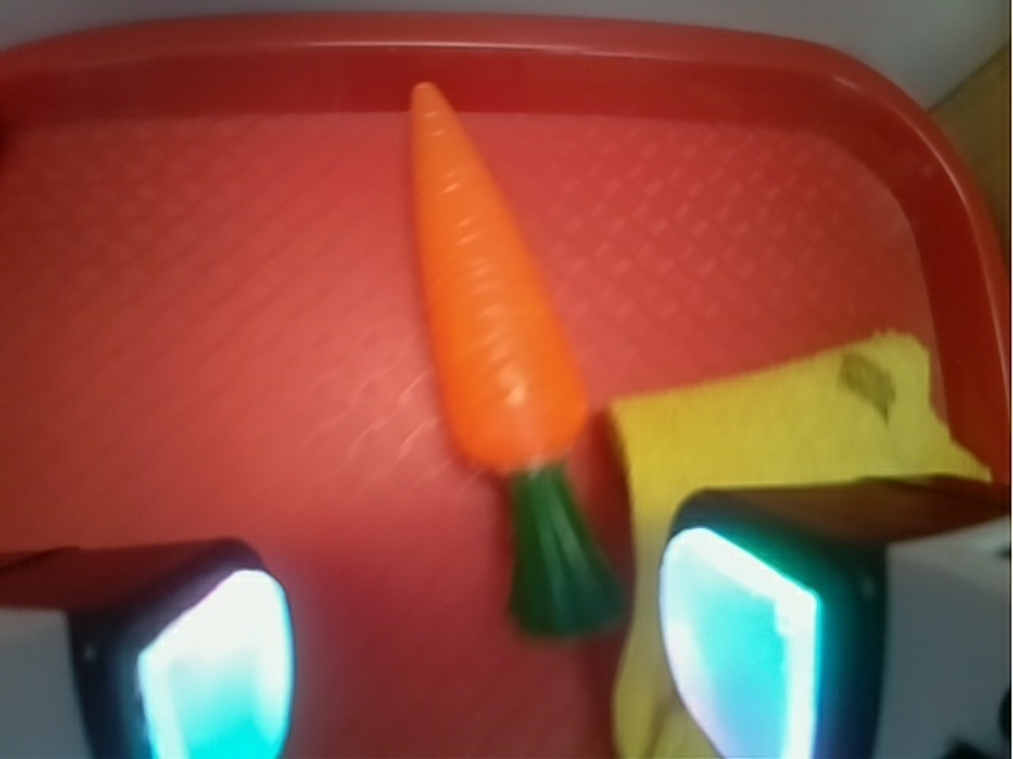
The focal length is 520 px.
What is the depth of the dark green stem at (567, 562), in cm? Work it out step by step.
Actual span ~ 2.8 cm
Edge pixels: (567, 481), (567, 638)
Span in pixels = 638 - 481 = 157 px
Depth = focal length * actual span / span in pixels = 520 * 2.8 / 157 = 9.3 cm
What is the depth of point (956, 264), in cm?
13.1
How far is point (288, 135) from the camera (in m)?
0.133
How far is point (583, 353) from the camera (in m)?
0.127
